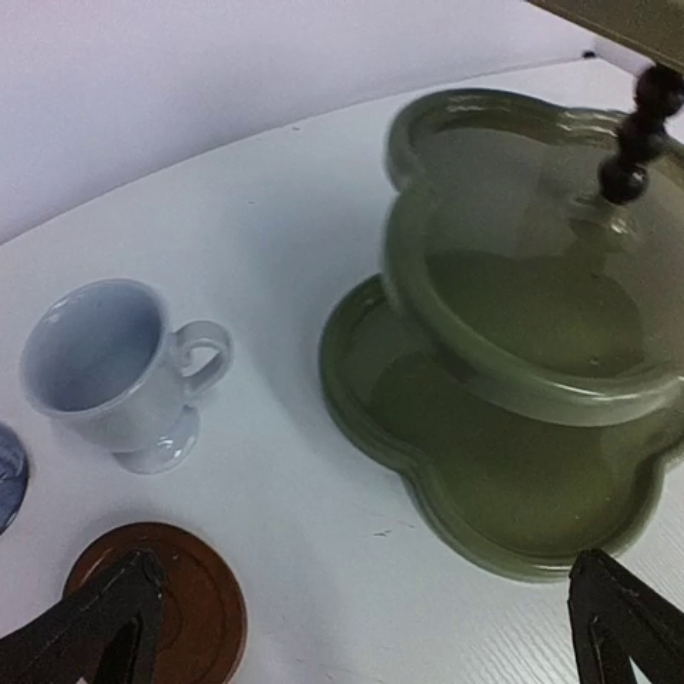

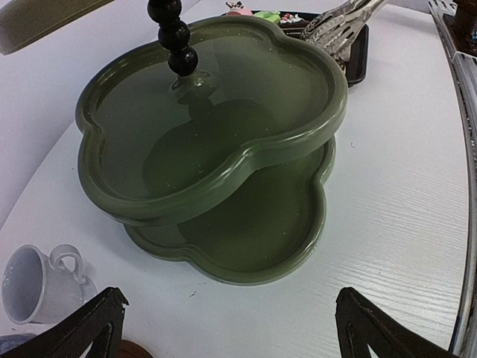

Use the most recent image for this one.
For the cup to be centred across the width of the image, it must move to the right.
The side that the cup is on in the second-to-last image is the left.
